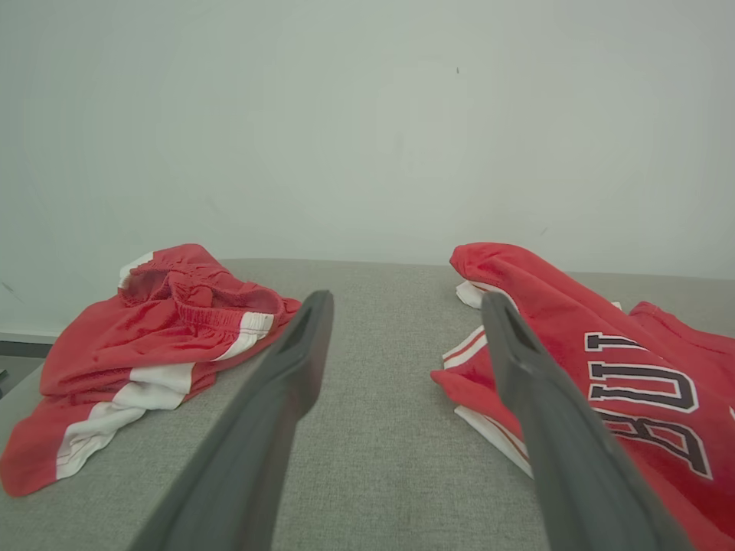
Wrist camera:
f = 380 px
| the shorts located at (149, 345) distance to camera | 0.29 metres. |
| the jersey located at (630, 382) distance to camera | 0.22 metres. |
| the surface at (668, 28) distance to camera | 0.51 metres. |
| the surface at (704, 420) distance to camera | 0.18 metres. |
| the surface at (14, 76) distance to camera | 0.62 metres. |
| the surface at (592, 282) distance to camera | 0.45 metres. |
